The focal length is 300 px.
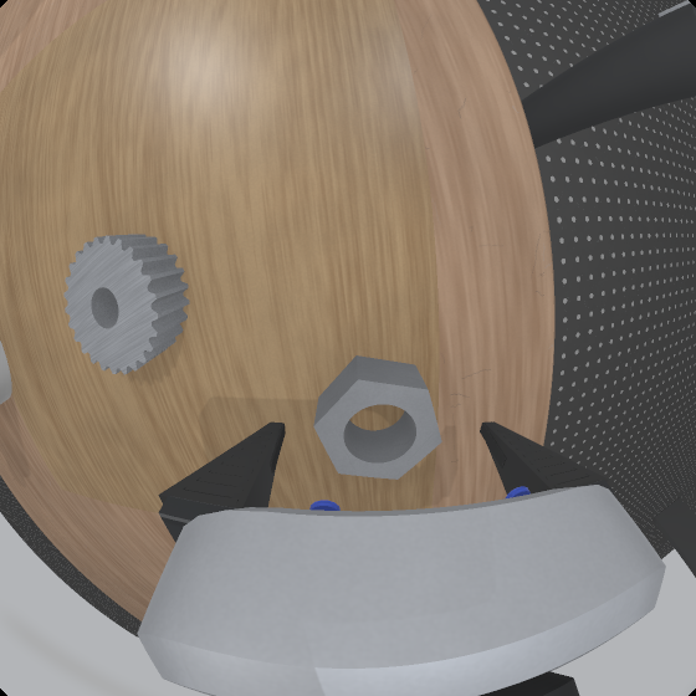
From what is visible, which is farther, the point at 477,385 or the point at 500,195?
the point at 477,385

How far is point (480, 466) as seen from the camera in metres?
0.129

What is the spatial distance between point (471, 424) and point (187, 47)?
201mm

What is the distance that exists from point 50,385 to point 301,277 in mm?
167

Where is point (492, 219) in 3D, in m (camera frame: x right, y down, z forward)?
(0.052, -0.046, 0.093)

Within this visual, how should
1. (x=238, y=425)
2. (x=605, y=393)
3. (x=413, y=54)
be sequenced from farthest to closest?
(x=605, y=393) → (x=238, y=425) → (x=413, y=54)

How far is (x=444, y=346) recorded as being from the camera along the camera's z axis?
109 mm

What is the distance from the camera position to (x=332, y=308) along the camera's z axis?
0.103 m

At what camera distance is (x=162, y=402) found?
0.383ft

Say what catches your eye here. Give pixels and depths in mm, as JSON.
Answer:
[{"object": "gear", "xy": [132, 297], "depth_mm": 79}, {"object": "nut", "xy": [383, 444], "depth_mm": 111}]

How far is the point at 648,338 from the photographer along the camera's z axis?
2.432ft

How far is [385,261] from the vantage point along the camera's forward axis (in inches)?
3.86

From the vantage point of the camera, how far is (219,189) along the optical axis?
0.291ft

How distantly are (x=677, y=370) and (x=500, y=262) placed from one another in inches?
64.09

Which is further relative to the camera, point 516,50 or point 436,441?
point 516,50

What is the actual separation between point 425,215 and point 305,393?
78 mm

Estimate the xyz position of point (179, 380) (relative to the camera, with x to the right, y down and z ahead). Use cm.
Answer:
(-7.0, 1.4, 11.3)

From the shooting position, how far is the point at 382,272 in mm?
99
